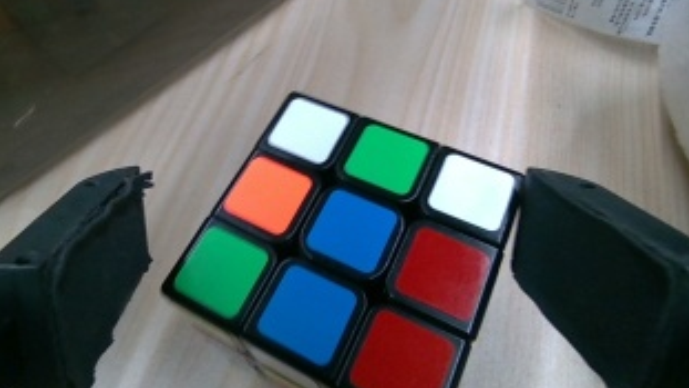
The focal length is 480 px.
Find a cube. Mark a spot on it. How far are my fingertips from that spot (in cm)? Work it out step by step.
Where the fingertips would meet: pixel (329, 202), depth ≈ 11.4 cm
Cube: pixel (340, 260), depth ≈ 9.1 cm
Ahead = object depth - fingertip depth = 9.1 - 11.4 = -2.3 cm
Right of the fingertips ≈ 0.0 cm
Down from the fingertips ≈ 0.9 cm
Distance = sqrt(ahead^2 + right^2 + down^2) = sqrt((-2.3)^2 + 0.0^2 + 0.9^2) = 2.5 cm
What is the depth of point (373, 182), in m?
0.100
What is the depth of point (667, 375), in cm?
6.3
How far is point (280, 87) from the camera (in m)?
0.190
